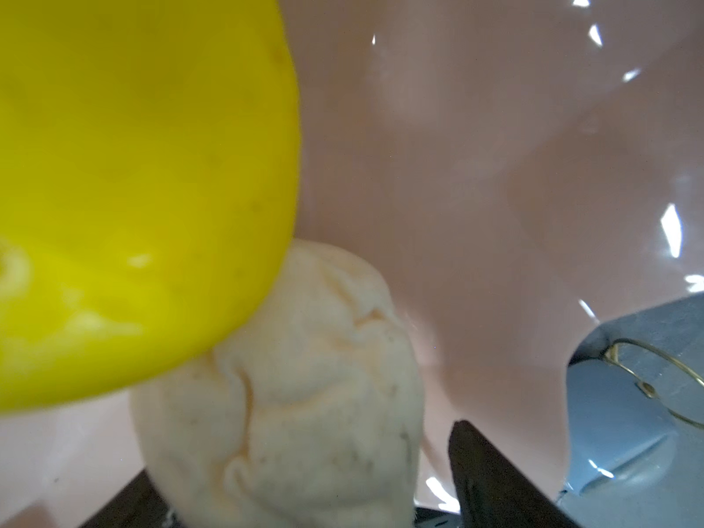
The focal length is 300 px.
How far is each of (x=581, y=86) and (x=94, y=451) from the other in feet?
0.56

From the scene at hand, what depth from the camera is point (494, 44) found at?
0.07 meters

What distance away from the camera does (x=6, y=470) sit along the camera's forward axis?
7.9cm

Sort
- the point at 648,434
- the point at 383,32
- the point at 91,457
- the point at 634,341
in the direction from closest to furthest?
the point at 383,32
the point at 91,457
the point at 648,434
the point at 634,341

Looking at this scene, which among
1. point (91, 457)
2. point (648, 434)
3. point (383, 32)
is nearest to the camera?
point (383, 32)

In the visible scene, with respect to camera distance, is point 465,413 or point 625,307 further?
point 465,413

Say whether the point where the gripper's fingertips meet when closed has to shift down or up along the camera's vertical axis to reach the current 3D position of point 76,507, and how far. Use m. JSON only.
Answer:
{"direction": "down", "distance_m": 0.024}

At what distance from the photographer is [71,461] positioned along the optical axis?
0.290 feet

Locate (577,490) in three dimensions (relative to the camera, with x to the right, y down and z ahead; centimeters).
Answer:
(14.7, 13.9, 20.3)

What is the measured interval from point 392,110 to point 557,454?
11.0 cm

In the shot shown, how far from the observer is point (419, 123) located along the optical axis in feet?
0.26

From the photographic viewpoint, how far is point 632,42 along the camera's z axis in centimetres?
7.3

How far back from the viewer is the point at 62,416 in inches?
3.34

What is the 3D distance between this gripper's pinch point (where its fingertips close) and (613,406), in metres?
0.20

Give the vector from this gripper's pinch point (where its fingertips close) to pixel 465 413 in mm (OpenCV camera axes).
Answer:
(47, 0, 15)

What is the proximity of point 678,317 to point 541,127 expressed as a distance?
29.1 centimetres

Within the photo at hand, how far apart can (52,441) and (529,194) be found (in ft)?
0.51

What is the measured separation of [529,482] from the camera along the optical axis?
0.07 m

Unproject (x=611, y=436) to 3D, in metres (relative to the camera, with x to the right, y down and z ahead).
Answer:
(0.157, 0.098, 0.189)

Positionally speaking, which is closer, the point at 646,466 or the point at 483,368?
the point at 483,368

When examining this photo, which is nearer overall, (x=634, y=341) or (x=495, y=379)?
(x=495, y=379)

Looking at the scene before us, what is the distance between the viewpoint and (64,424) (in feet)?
0.28

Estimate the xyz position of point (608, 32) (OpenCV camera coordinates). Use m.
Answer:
(0.058, -0.049, 0.072)

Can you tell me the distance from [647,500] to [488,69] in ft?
1.69

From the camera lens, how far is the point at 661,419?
0.19m

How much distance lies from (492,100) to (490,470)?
8.4 centimetres

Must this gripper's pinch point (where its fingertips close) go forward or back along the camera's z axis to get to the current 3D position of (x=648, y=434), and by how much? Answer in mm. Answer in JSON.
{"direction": "forward", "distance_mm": 93}
